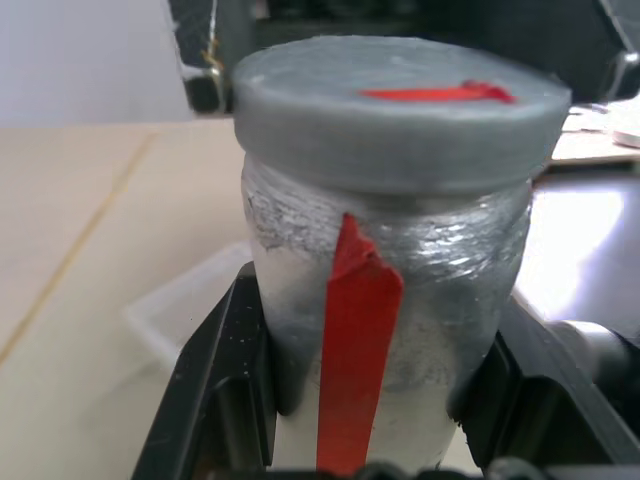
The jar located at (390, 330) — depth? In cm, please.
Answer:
Approximately 5.6 centimeters
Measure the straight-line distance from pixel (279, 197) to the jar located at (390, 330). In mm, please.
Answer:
Approximately 24 millimeters
